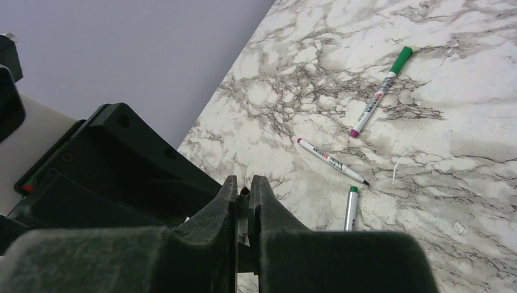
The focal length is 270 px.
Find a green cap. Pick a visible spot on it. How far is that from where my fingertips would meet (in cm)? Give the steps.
Where the fingertips would meet: at (248, 181), depth ≈ 14.9 cm
Green cap: at (406, 52), depth ≈ 34.4 cm
Forward = object depth - fingertip depth = 34.4 - 14.9 = 19.5 cm
Right of the fingertips ≈ 19.8 cm
Down from the fingertips ≈ -14.4 cm
Distance = sqrt(forward^2 + right^2 + down^2) = sqrt(19.5^2 + 19.8^2 + (-14.4)^2) = 31.3 cm
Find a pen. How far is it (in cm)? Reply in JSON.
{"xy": [325, 158], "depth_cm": 35.3}
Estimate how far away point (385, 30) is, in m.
0.40
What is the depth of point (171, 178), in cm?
15.9
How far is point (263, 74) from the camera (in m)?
0.58
